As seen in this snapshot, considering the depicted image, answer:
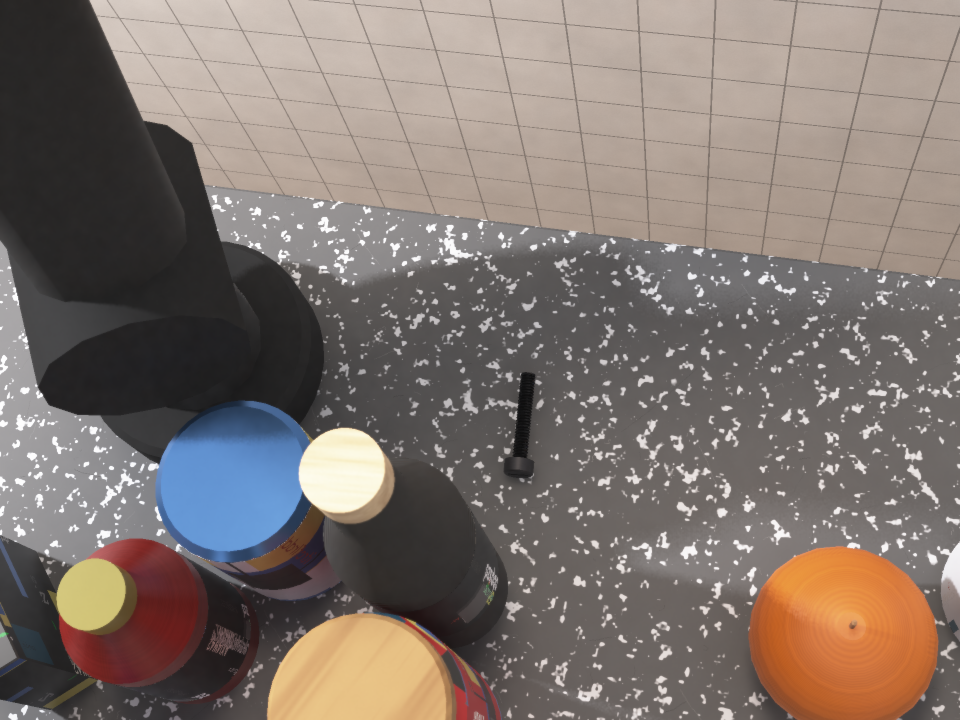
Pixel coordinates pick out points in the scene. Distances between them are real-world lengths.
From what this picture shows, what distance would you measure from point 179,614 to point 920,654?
0.32 metres

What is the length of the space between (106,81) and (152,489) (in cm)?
30.6

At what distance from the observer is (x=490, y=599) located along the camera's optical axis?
63.0 cm

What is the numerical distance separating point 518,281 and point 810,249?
14.56 inches

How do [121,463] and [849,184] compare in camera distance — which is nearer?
[121,463]

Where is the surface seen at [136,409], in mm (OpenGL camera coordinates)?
(-160, -23, -630)

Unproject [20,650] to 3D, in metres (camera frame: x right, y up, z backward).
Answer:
(-0.208, -0.132, -0.612)

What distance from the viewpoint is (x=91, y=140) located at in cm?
47.0

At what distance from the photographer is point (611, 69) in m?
0.83

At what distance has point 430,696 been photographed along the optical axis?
0.52 metres

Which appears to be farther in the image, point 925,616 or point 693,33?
point 693,33

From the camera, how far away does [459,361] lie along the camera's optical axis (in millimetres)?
719

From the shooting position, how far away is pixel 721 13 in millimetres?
754

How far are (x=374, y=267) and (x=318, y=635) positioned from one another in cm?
26.4

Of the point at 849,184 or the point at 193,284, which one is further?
the point at 849,184

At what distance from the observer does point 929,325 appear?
0.69 m

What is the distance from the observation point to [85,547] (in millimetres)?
713
